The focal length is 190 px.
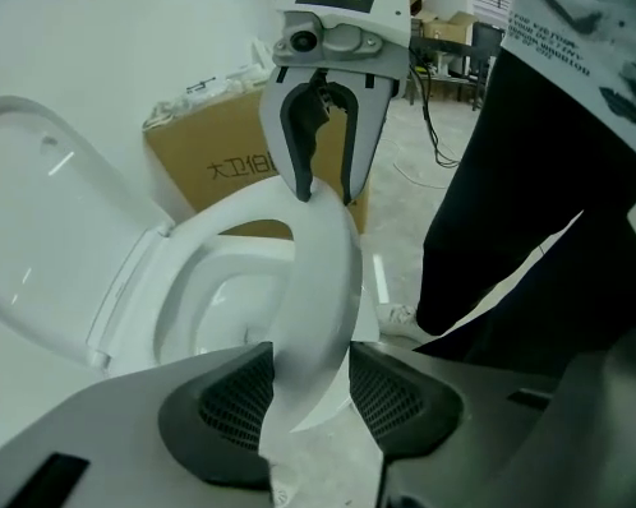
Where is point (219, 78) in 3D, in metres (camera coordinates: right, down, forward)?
(-0.530, -0.955, 0.749)

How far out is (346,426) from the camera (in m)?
0.50

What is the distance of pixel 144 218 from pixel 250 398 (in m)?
0.52

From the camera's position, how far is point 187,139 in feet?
1.75

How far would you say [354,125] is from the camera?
0.12 meters

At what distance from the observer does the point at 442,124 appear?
1551 millimetres

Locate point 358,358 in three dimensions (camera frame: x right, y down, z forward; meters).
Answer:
(0.019, 0.050, 0.086)

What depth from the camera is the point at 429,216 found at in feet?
3.00

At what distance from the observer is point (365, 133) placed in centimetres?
12.2

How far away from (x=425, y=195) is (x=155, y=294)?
122.9cm

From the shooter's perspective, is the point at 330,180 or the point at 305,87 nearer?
the point at 305,87

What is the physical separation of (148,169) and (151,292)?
0.57 m

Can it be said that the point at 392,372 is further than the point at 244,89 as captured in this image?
No

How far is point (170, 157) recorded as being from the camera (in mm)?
583

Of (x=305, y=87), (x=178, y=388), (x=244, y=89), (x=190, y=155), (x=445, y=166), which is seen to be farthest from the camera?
(x=445, y=166)

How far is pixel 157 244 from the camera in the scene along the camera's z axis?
37.7 cm

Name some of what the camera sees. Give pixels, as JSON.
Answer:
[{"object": "seat ring", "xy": [322, 295]}, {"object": "raised lid", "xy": [3, 230]}]

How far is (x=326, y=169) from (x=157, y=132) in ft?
2.09
